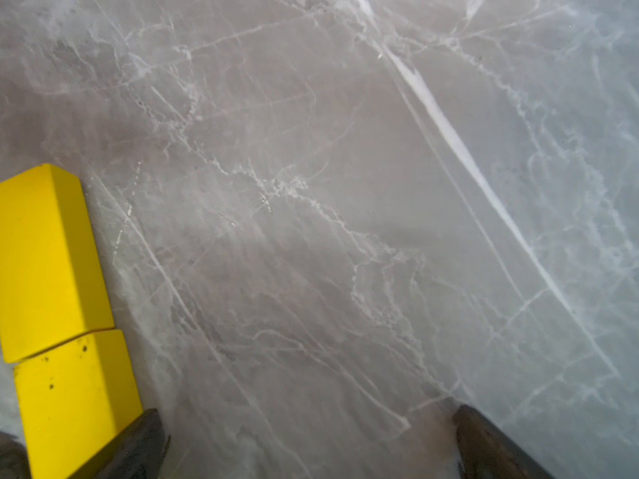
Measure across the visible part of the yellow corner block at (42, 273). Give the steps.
Actual span ≈ 6.1 cm
Edge pixels: (19, 175), (59, 343)
Span in pixels = √((59 − 19)² + (343 − 175)²) = 173 px
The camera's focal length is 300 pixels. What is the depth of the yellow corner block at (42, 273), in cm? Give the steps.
Distance from the camera = focal length × actual span / span in pixels = 300 × 6.1 / 173 = 10.6 cm
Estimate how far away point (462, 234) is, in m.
0.109
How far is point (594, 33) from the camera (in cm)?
11.7
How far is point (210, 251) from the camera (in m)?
0.116
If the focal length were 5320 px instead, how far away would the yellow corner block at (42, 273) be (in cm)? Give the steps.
Distance from the camera = focal length × actual span / span in pixels = 5320 × 6.1 / 173 = 187.6 cm
